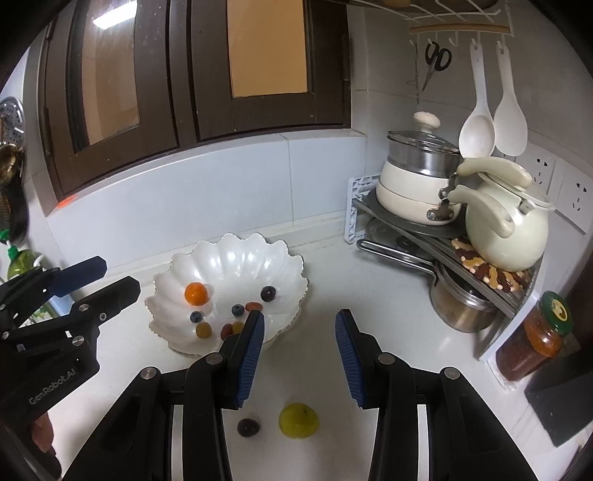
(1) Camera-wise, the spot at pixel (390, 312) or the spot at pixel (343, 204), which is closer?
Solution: spot at pixel (390, 312)
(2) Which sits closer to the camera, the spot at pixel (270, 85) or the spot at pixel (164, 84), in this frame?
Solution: spot at pixel (164, 84)
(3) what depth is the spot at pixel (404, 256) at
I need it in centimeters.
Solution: 40.0
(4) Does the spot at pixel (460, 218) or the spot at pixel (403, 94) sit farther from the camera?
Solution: spot at pixel (403, 94)
